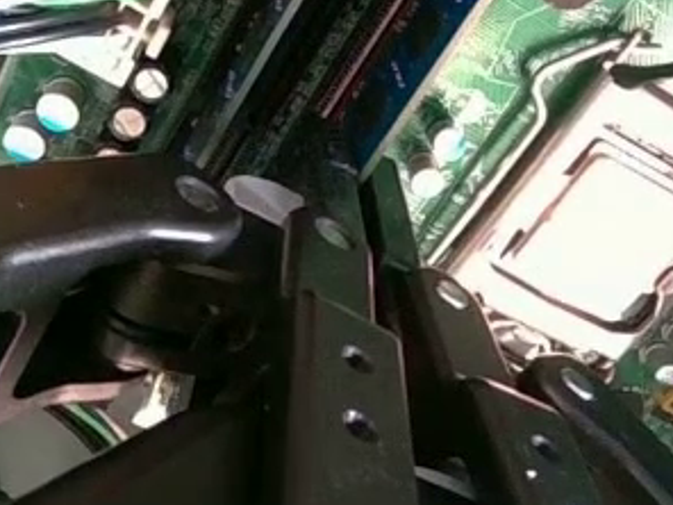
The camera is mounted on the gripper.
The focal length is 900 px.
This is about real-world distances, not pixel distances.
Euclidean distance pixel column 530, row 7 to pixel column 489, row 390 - 0.084 meters
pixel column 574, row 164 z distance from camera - 0.177 meters
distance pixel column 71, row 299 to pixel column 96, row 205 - 0.014 meters
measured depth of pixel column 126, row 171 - 0.112 meters
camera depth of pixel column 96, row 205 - 0.102 meters
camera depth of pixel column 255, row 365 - 0.103 meters
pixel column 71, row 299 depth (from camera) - 0.109 meters
